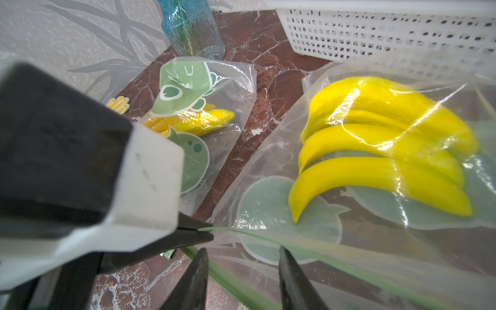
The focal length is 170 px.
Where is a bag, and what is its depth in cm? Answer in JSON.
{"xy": [199, 113], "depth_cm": 30.5}
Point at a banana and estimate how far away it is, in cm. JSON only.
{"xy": [410, 180], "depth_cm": 15.8}
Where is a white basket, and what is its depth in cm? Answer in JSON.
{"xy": [329, 31], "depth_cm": 26.3}
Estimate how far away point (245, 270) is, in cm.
20.0
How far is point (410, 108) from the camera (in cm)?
16.2
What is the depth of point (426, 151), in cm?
15.4
